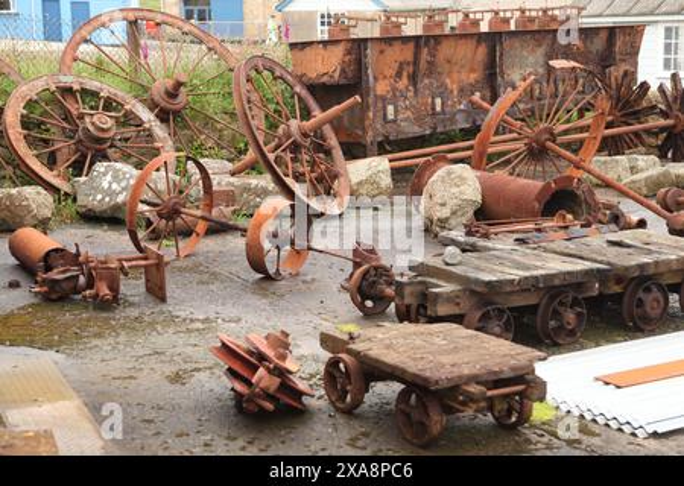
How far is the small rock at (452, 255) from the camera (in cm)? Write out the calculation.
Endpoints: (441, 255), (462, 255)
Actual size ≈ 14.7 cm
Size in the image = 462 − 441 = 21 px
Focal length ≈ 1030 px
Depth = focal length × actual size / size in the image = 1030 × 14.7 / 21 = 721.0 cm
